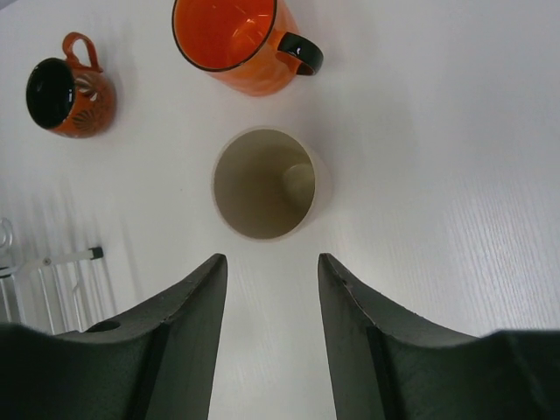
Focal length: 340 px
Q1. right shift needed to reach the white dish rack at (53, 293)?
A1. no

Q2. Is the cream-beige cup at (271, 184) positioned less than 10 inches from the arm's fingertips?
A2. yes

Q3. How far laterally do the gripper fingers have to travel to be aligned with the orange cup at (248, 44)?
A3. left: 1.1 inches

